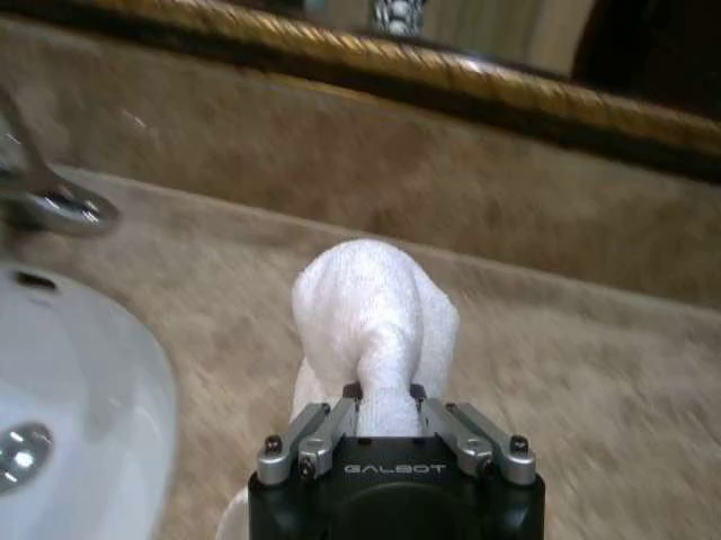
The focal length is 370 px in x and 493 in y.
**As seen in the photo, which lies farther from the camera: the towel at pixel (377, 309) or the spot at pixel (126, 160)?**
the spot at pixel (126, 160)

**Estimate the extra distance from the camera to the spot at pixel (26, 72) compared with the spot at pixel (417, 448). Round it.**
23 cm

**the depth at the spot at pixel (367, 162)? Round it.**
37 cm

**Check which of the spot at pixel (194, 492) and the spot at pixel (94, 80) is farther from the camera.**
the spot at pixel (94, 80)

**How far does the camera sit from the spot at pixel (693, 140)? Round it.**
33 cm

